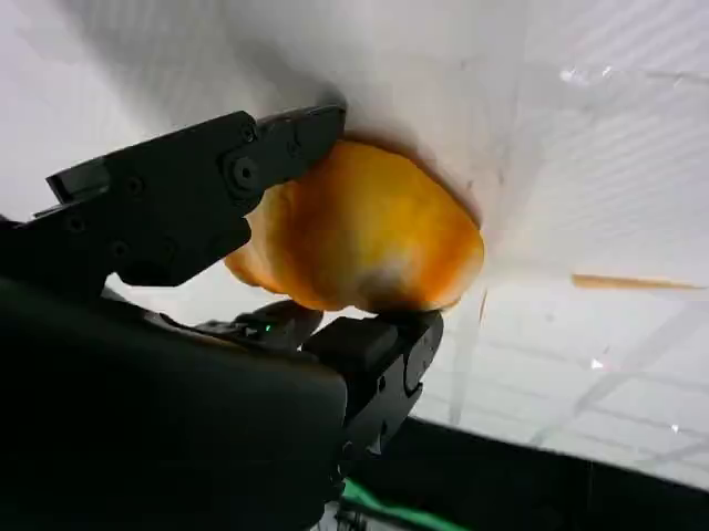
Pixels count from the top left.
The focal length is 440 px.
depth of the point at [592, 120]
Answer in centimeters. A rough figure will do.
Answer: 11
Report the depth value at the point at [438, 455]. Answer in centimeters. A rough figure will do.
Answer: 85
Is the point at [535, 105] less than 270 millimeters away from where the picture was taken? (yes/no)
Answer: yes
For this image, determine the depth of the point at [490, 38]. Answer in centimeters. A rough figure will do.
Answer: 11
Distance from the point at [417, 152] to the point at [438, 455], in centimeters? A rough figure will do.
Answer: 83
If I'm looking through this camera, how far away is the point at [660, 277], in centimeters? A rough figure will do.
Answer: 16
